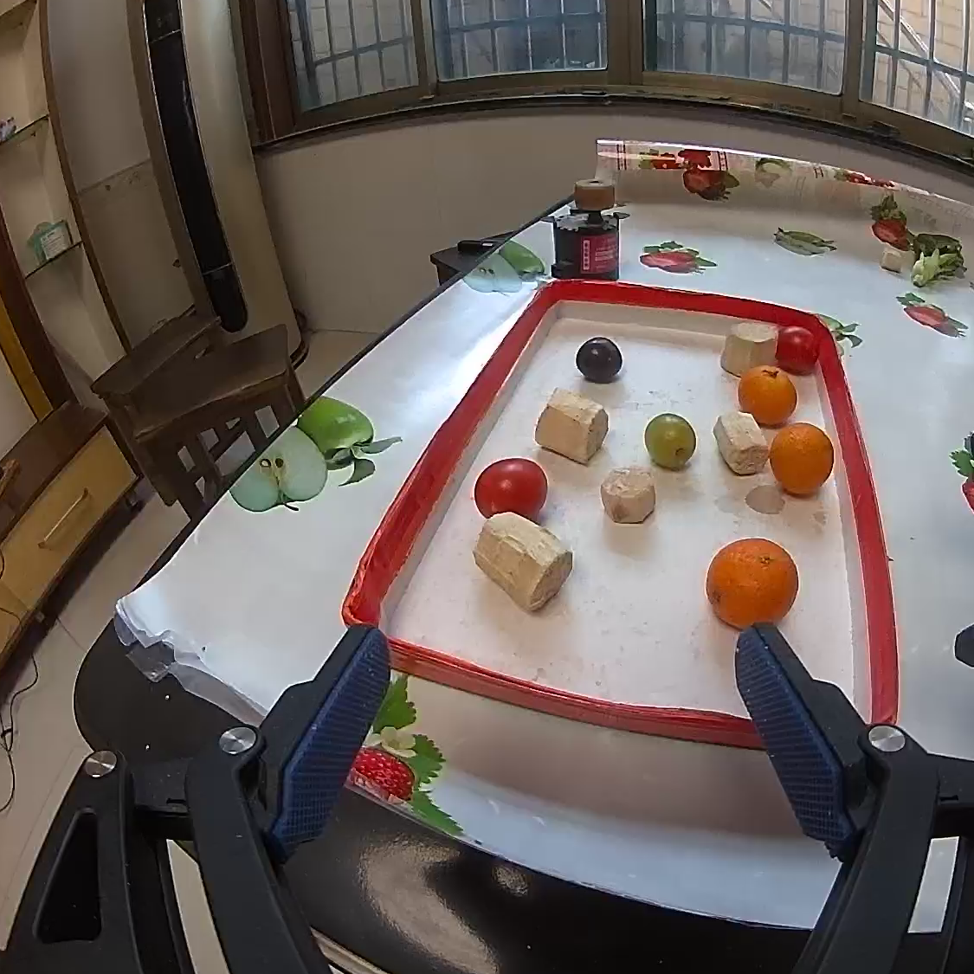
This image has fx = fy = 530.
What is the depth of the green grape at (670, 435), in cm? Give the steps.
Actual span ~ 2.8 cm
Opposite edges: (670, 413), (670, 467)
Span in the image = 467 - 413 = 54 px
Distance = focal length * actual span / span in the image = 530 * 2.8 / 54 = 27.5 cm
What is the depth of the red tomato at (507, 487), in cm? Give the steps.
Actual span ~ 3.2 cm
Opposite edges: (475, 485), (547, 490)
Span in the image = sqrt((547 - 475)**2 + (490 - 485)**2) = 72 px
Distance = focal length * actual span / span in the image = 530 * 3.2 / 72 = 23.6 cm
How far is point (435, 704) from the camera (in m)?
0.18
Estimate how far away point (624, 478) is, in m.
0.24
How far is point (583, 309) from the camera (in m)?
0.39
